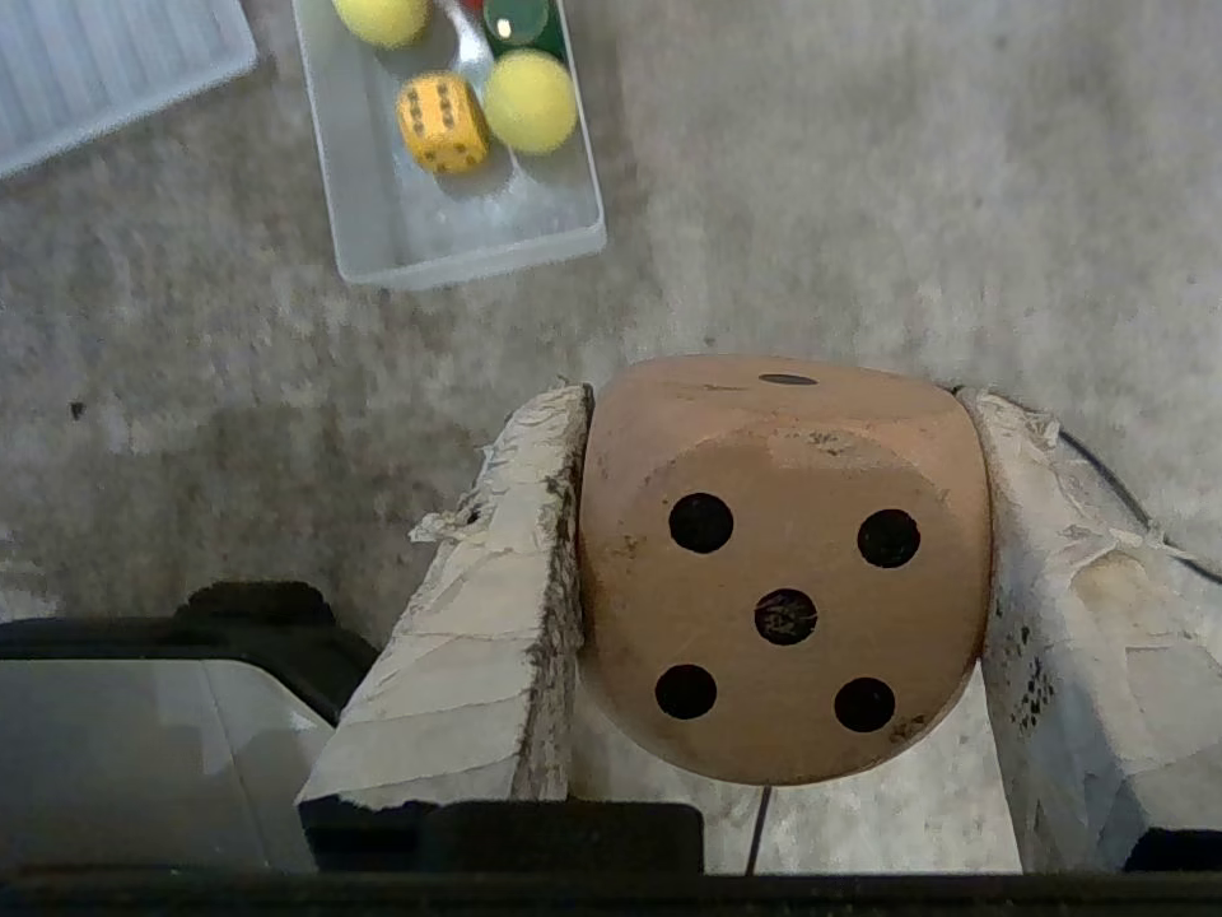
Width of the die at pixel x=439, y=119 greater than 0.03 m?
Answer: Yes
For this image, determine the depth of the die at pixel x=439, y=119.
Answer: ~0.555 m
